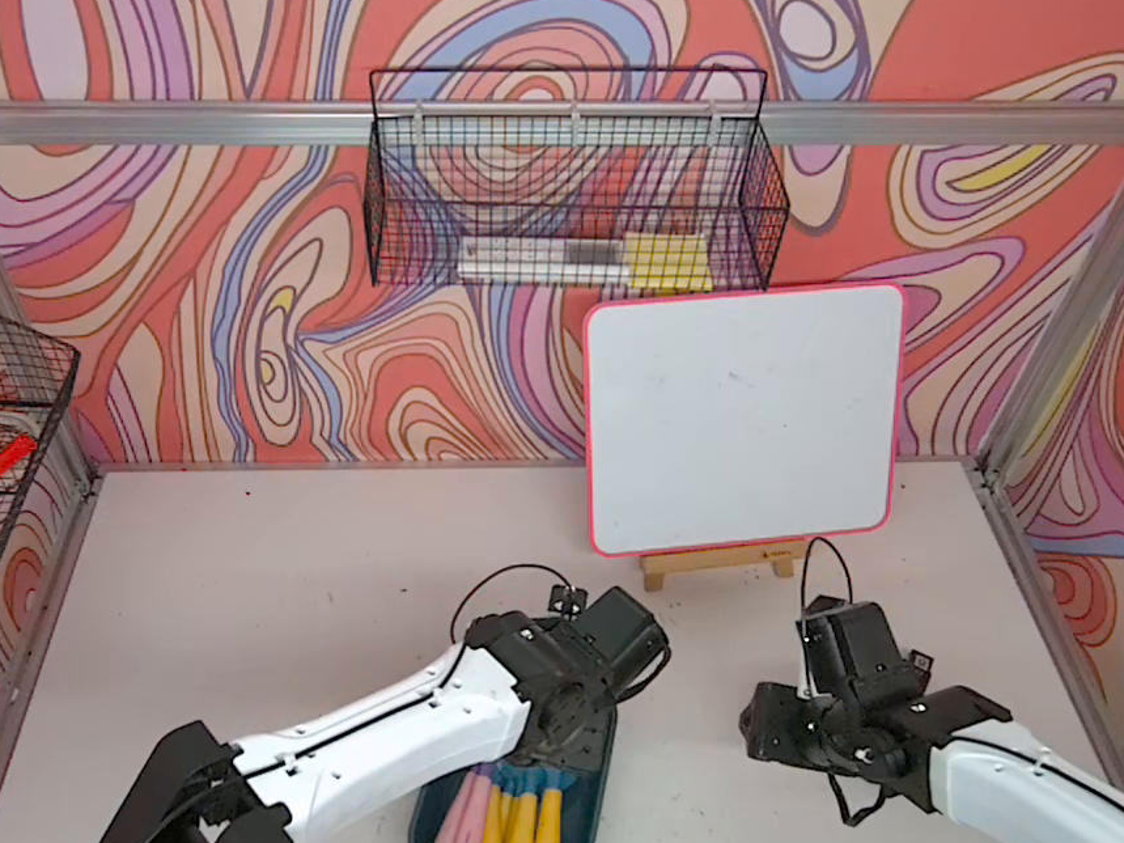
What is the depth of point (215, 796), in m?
0.514
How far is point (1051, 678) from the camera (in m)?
1.034
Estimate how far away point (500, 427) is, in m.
1.233
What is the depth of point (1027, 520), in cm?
122.2
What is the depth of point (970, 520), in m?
1.199
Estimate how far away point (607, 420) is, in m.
1.023
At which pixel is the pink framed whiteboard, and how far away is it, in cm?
(743, 415), 102.6 cm
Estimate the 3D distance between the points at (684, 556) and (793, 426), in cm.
18.5
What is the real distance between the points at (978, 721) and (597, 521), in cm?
50.7
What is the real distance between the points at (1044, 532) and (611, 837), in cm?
69.6
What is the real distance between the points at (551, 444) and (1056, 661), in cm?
63.6
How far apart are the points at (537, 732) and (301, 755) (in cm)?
16.2
